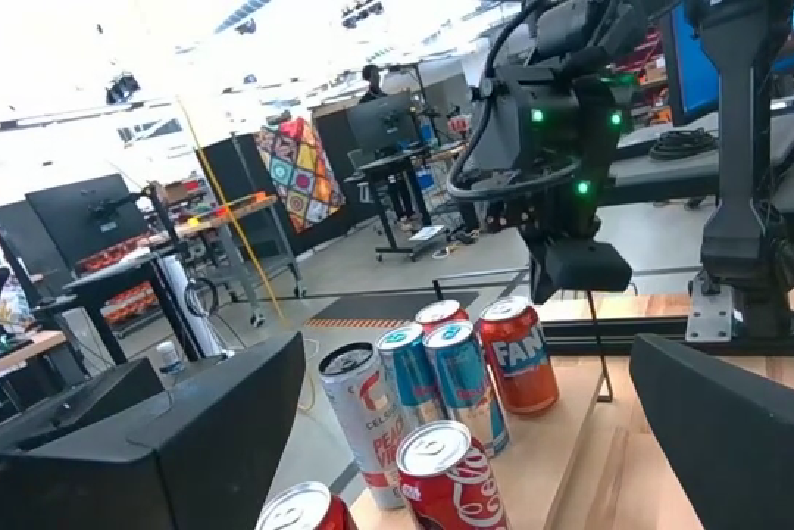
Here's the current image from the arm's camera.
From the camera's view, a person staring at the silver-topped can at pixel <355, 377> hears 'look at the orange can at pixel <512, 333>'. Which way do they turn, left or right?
right
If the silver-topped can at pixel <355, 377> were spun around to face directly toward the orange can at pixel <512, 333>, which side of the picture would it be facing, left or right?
right
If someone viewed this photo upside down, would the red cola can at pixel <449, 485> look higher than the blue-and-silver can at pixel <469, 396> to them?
yes
